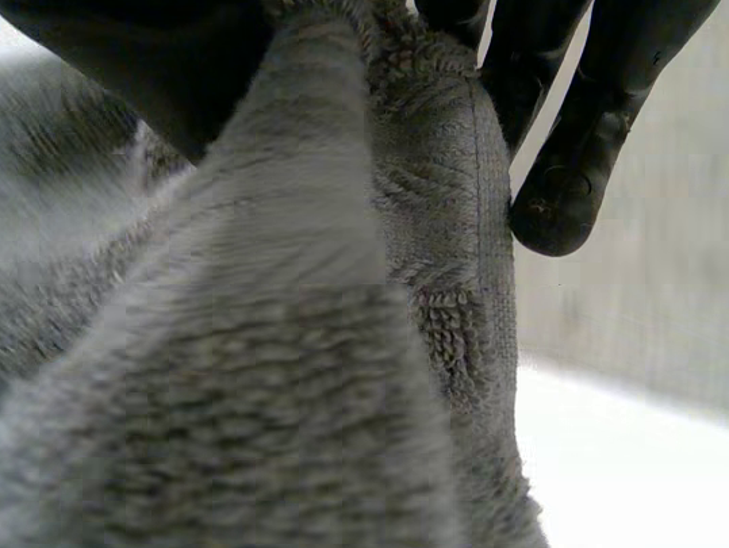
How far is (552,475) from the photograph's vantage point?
17.56 inches

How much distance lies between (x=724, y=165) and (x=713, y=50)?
0.356ft

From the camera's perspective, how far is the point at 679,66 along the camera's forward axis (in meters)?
0.496

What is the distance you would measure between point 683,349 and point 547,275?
0.156 m

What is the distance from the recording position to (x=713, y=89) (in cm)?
48.7

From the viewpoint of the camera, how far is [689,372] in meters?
0.542

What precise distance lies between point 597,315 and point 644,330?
4.9 centimetres

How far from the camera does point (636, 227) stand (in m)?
0.540

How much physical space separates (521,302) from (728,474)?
0.819 ft

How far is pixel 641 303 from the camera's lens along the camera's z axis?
55.1cm

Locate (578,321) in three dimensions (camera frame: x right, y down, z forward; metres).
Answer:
(0.237, 0.052, 0.584)

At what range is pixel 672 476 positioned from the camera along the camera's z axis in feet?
1.472

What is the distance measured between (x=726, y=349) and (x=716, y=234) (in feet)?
0.384

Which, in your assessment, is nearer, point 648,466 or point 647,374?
point 648,466

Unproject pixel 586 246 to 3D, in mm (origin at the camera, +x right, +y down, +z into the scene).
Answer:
(239, -29, 567)

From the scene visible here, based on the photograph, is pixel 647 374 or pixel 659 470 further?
pixel 647 374

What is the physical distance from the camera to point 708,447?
1.646 ft

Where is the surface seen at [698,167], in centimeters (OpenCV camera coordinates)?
(32.6, -10.4, 50.4)

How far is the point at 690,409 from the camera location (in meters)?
0.547

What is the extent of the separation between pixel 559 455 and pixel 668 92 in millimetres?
363
